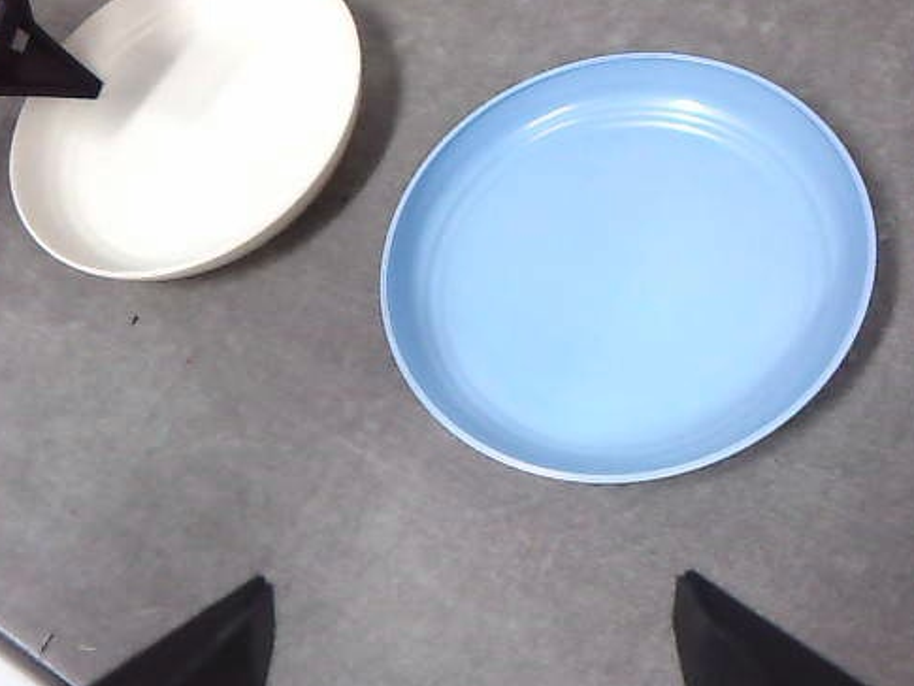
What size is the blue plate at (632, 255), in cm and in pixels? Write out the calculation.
Physical size ≈ 19.8 cm
Edge pixels: (383, 267), (875, 267)
Size in the image = 875 - 383 = 492 px
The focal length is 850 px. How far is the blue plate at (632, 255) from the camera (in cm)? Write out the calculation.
Depth = focal length * physical size / size in the image = 850 * 19.8 / 492 = 34.2 cm
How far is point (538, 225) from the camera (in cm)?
38.7
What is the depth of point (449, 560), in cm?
34.7
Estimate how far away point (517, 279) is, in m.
0.38
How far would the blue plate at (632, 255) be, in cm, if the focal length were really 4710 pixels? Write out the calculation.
Depth = focal length * physical size / size in the image = 4710 * 19.8 / 492 = 189.5 cm
